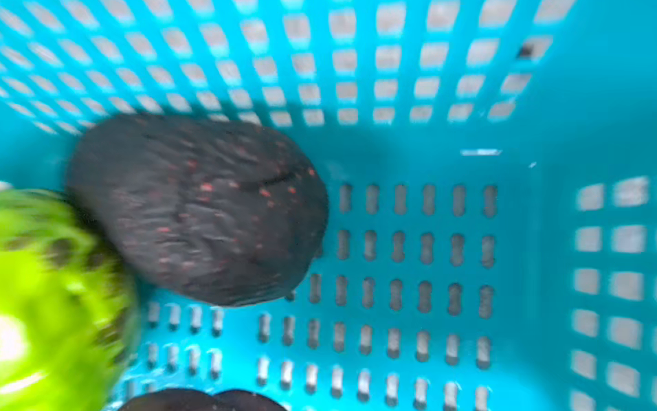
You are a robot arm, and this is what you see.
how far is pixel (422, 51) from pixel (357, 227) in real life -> Estimated: 6.5 centimeters.
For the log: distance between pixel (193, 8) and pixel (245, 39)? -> Roughly 1.6 centimeters.
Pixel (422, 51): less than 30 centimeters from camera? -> Yes.
